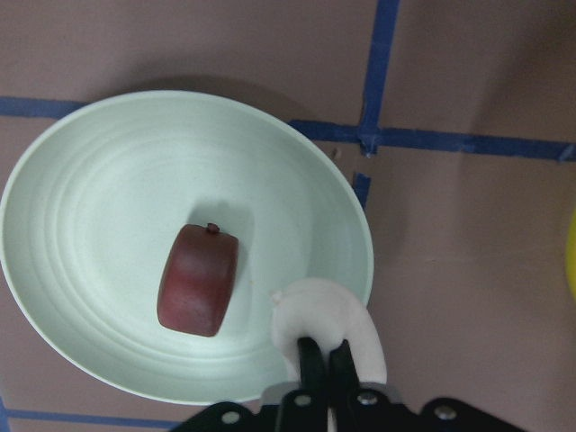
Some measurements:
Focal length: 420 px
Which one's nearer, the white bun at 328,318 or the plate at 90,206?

The white bun

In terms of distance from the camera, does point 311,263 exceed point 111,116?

Yep

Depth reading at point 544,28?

19.5 cm

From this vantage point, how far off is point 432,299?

26.7 cm

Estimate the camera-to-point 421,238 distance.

24.7 cm

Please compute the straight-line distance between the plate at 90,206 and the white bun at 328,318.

15.4 cm

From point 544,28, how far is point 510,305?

16.4 cm

